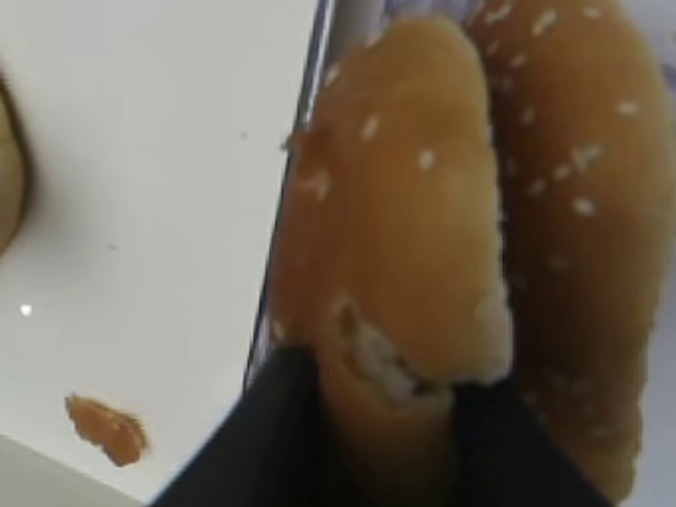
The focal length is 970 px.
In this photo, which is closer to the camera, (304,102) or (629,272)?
(629,272)

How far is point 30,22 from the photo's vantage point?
0.23 meters

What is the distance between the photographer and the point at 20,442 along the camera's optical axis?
0.30m

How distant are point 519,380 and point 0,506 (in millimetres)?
200

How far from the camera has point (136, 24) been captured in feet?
0.73

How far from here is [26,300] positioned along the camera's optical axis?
0.27 m

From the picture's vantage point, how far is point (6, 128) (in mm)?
242

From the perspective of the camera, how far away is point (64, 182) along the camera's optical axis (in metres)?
0.25

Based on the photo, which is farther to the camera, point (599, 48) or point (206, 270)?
point (206, 270)

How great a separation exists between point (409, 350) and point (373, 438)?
0.01m

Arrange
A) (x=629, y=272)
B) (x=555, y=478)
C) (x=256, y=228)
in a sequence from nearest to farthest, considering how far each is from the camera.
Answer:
1. (x=555, y=478)
2. (x=629, y=272)
3. (x=256, y=228)

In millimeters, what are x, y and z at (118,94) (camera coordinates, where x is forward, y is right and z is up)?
(233, -52, 38)

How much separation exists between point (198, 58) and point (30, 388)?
4.67 inches

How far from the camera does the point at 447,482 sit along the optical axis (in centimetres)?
10.6

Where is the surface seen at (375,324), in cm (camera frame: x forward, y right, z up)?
(9.9, 0.4, -0.7)

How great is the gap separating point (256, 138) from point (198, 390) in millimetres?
75

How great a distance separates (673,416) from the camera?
0.695ft

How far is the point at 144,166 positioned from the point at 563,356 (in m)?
0.14

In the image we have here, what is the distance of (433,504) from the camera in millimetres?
106

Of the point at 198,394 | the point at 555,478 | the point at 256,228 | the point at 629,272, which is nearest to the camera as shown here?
the point at 555,478

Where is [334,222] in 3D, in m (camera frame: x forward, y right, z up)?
(0.107, 0.000, 0.003)

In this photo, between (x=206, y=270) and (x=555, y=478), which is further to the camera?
(x=206, y=270)
